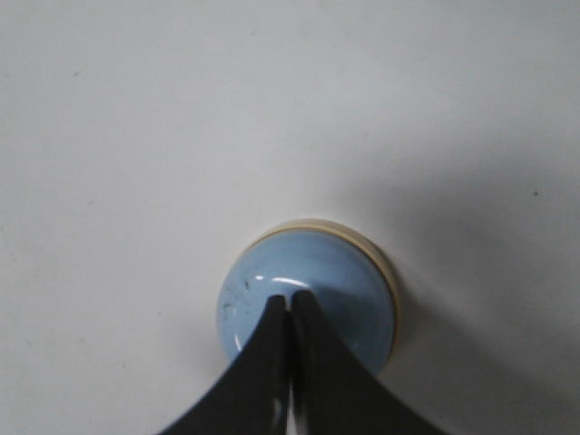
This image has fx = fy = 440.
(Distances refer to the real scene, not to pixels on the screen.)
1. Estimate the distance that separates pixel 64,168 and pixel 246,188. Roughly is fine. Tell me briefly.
Roughly 0.07 metres in a straight line.
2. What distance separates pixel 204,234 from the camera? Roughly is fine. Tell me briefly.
Estimated at 0.15 metres.
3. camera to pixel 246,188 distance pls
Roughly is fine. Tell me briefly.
Approximately 0.14 metres.
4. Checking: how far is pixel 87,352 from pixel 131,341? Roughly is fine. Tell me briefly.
They're about 0.02 metres apart.
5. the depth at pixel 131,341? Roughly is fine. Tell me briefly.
Depth: 0.16 metres.
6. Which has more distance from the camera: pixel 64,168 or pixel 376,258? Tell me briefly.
Pixel 64,168 is deeper.
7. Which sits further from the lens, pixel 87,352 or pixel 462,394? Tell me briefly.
Pixel 87,352, it's more distant.
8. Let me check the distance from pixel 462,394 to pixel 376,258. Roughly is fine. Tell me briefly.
Best guess: 0.05 metres.
